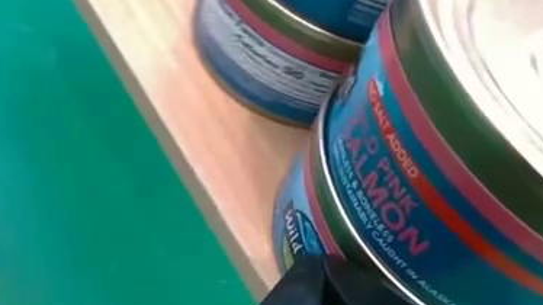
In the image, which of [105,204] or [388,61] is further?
[105,204]

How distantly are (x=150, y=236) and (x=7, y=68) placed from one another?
0.15 metres

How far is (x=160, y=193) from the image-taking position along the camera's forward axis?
0.30 metres

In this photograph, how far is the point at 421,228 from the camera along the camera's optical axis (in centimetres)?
8.7

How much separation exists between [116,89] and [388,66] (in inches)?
11.28

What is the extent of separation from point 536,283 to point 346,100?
0.05 m

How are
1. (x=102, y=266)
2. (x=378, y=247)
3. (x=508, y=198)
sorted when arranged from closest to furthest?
(x=508, y=198)
(x=378, y=247)
(x=102, y=266)

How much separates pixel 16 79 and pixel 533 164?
1.070 feet

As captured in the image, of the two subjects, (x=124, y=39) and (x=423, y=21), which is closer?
(x=423, y=21)

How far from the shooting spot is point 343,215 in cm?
10.1

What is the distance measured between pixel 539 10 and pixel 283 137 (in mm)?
88

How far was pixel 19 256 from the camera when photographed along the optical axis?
0.25m

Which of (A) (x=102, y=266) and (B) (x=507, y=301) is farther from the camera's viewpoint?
(A) (x=102, y=266)

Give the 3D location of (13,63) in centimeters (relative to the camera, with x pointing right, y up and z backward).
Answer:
(-17.3, 5.9, -32.4)

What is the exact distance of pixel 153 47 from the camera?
6.81 inches

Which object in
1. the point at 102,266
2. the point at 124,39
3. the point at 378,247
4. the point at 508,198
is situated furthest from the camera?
the point at 102,266

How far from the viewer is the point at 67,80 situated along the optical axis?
330 millimetres

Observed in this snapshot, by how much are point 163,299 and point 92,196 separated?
0.253ft

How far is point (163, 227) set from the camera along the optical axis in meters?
0.29

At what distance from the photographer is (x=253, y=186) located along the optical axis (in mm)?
152

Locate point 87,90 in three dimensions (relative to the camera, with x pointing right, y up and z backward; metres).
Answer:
(-0.127, 0.042, -0.332)

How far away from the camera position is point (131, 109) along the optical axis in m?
0.34

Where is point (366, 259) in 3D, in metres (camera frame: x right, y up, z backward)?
(0.020, -0.023, -0.098)
